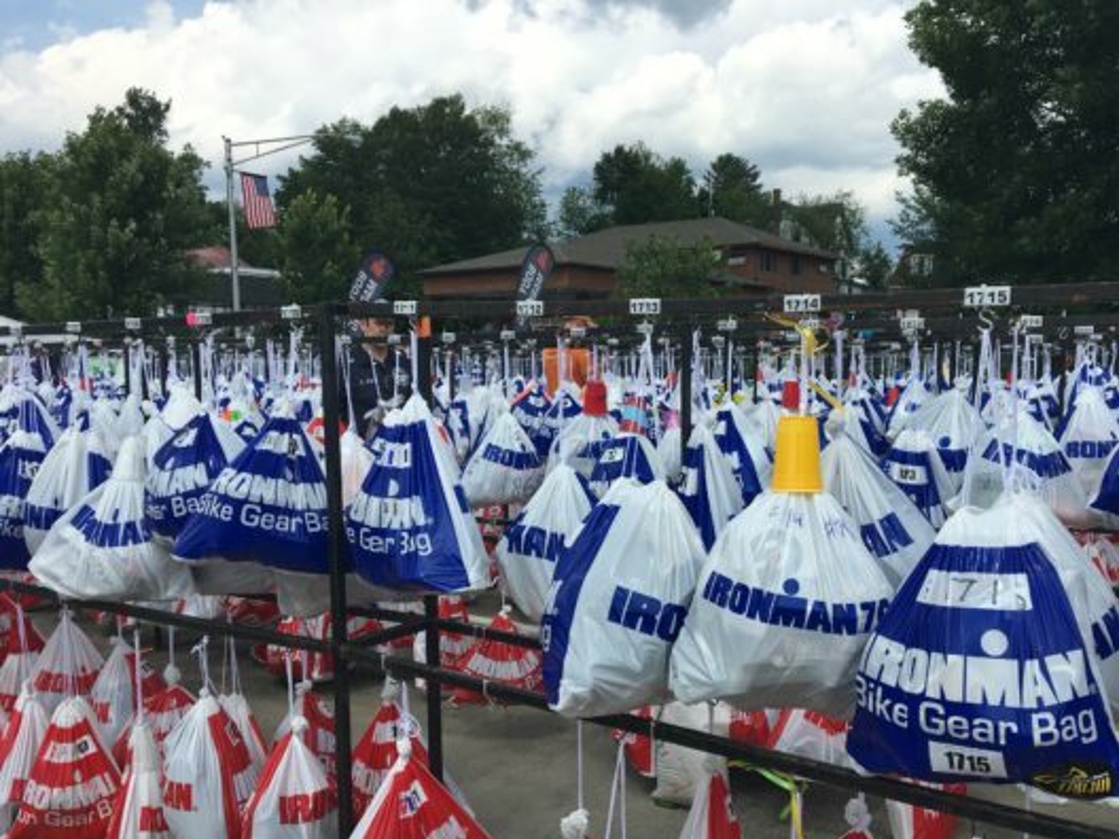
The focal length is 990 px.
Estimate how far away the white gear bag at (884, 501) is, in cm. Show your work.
Endpoints: (828, 433), (916, 563)
Real size ≈ 38.9 cm
Apparent size = sqrt((916 - 828)^2 + (563 - 433)^2) = 157 px
Depth = focal length * real size / apparent size = 990 * 38.9 / 157 = 245.3 cm
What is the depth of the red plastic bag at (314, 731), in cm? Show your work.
Endpoints: (299, 683), (333, 774)
Real size ≈ 39.1 cm
Apparent size = sqrt((333 - 299)^2 + (774 - 683)^2) = 97 px
Depth = focal length * real size / apparent size = 990 * 39.1 / 97 = 399.1 cm
